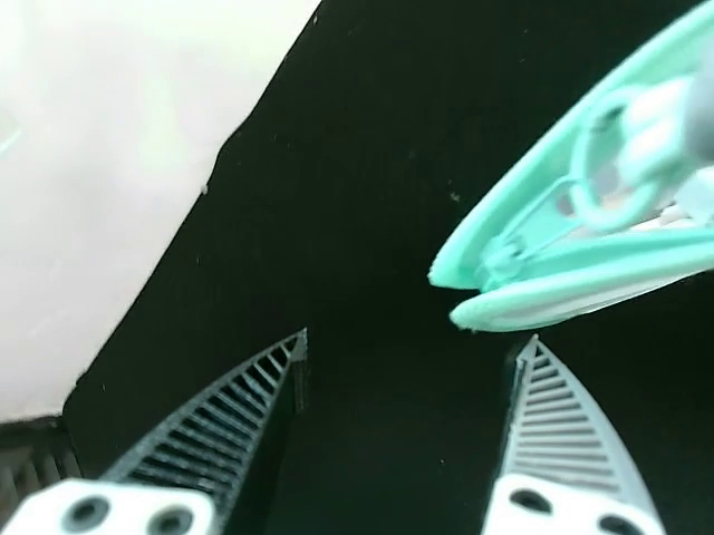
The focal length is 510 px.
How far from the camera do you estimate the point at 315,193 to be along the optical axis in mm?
375

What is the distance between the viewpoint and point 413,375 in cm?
33.7

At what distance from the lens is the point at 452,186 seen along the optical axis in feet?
1.057

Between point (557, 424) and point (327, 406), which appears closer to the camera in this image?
point (557, 424)

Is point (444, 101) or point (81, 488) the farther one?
point (444, 101)

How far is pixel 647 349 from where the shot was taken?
0.866 ft

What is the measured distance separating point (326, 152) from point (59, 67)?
19.3 centimetres

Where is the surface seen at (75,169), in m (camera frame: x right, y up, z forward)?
(-0.214, 0.072, 0.404)

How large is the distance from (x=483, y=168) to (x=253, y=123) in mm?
190

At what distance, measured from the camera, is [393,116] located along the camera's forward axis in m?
0.342

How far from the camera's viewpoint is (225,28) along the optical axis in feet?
1.265

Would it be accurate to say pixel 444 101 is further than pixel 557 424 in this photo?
Yes

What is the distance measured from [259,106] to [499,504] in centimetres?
37.4

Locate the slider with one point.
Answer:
(502, 262)

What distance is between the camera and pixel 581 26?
28.4cm

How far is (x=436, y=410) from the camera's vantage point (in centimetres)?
32.9

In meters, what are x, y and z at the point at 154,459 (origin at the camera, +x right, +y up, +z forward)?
(-0.034, -0.035, 0.090)

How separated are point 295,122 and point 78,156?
173 millimetres
